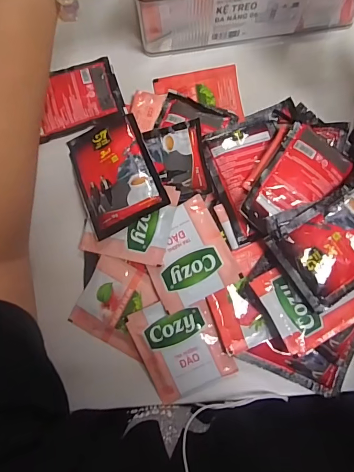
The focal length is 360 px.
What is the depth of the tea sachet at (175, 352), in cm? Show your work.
Opposite edges: (156, 302), (198, 388)
Real size ~ 7.5 cm
Apparent size = sqrt((198 - 156)**2 + (388 - 302)**2) = 96 px
Distance = focal length * real size / apparent size = 360 * 7.5 / 96 = 28.1 cm
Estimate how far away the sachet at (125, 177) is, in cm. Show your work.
Opposite edges: (93, 127), (133, 222)
Real size ~ 8.7 cm
Apparent size = sqrt((133 - 93)**2 + (222 - 127)**2) = 103 px
Distance = focal length * real size / apparent size = 360 * 8.7 / 103 = 30.4 cm
